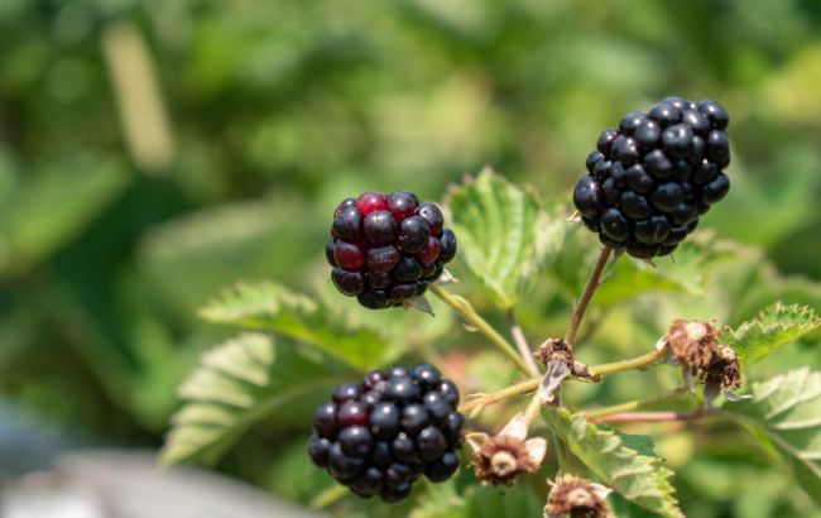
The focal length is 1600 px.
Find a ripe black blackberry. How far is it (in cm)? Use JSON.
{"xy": [656, 176], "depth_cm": 21.3}
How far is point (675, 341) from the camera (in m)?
0.209
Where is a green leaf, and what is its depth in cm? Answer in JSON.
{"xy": [298, 322], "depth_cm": 26.3}
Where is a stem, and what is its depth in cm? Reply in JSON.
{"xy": [657, 416], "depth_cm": 23.6}
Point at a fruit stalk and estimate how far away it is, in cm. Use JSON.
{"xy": [586, 296], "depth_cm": 21.9}
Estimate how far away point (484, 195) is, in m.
0.268
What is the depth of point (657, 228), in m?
0.212
